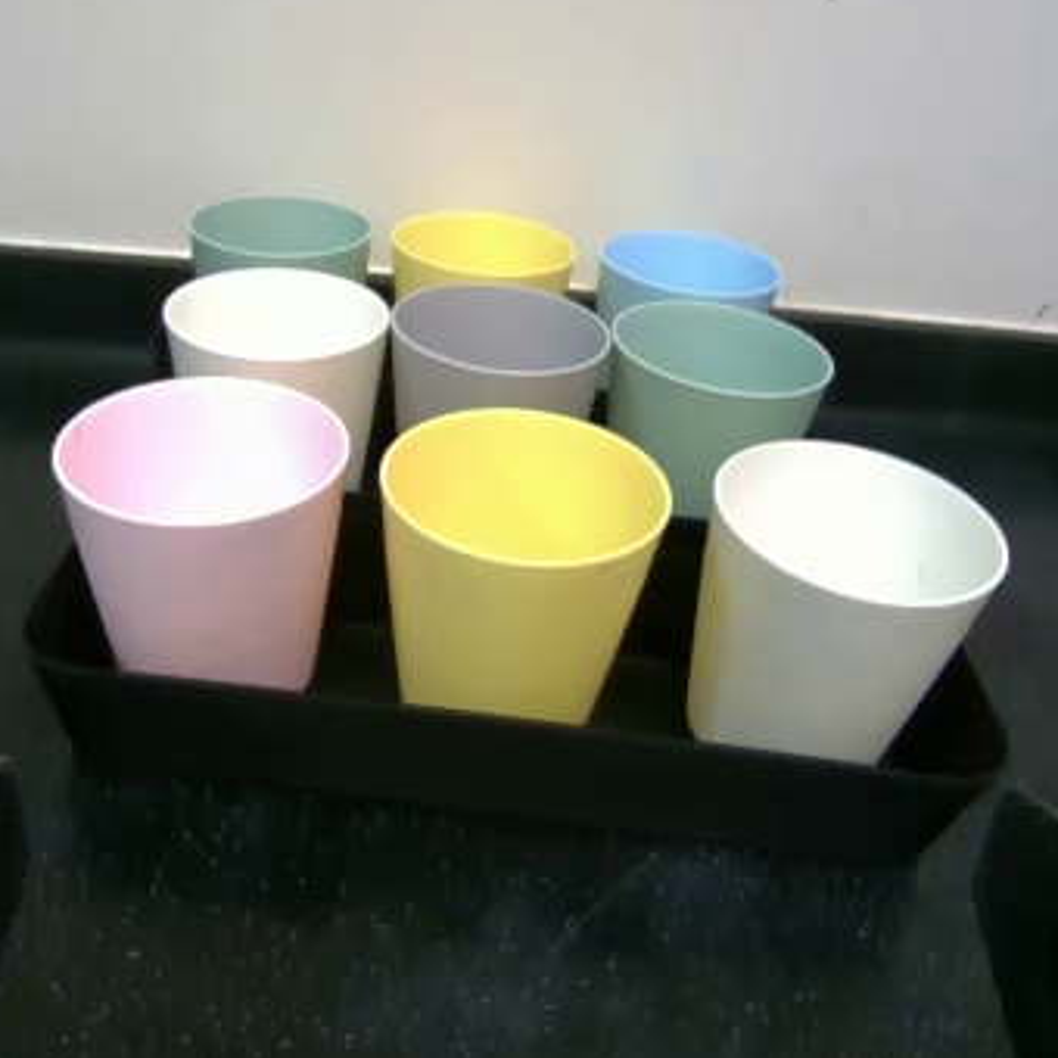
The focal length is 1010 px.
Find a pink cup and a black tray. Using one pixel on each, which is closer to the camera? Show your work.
Pink cup: pixel (203, 455), depth ≈ 29.5 cm
Black tray: pixel (617, 770), depth ≈ 25.5 cm
Depths: 25.5 < 29.5
Closer to the camera: black tray
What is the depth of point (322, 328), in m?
0.375
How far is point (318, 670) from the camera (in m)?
0.318
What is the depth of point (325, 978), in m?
0.229
